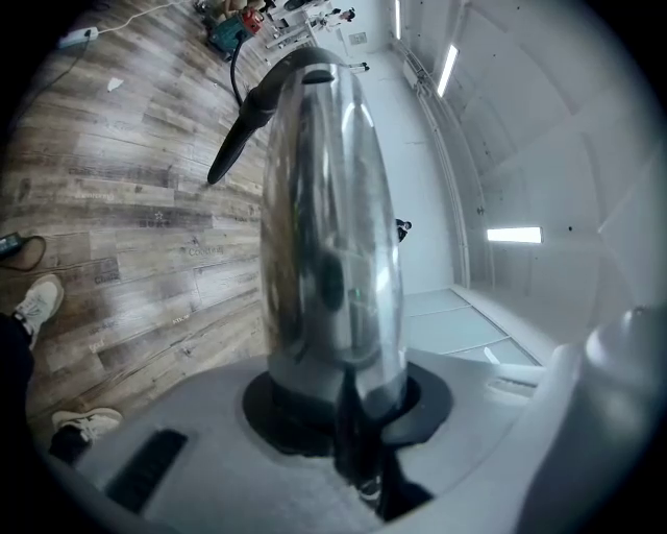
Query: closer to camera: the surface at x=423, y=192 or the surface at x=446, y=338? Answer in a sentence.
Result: Depth-wise, of the surface at x=423, y=192 and the surface at x=446, y=338, the nearer is the surface at x=446, y=338.
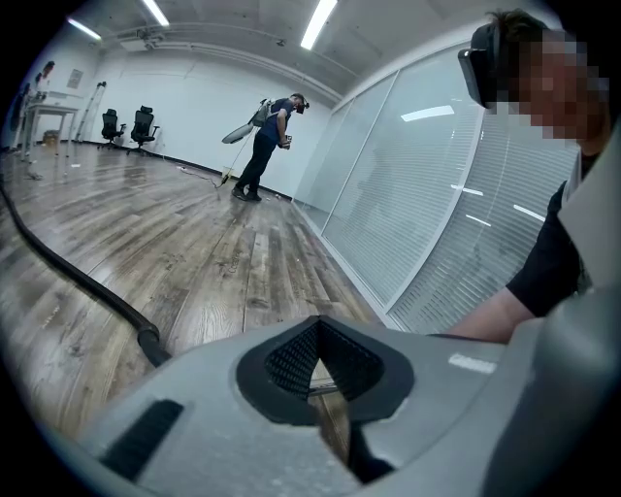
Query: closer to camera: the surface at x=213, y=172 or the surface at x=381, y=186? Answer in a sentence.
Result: Depth-wise, of the surface at x=213, y=172 and the surface at x=381, y=186, the nearer is the surface at x=381, y=186.
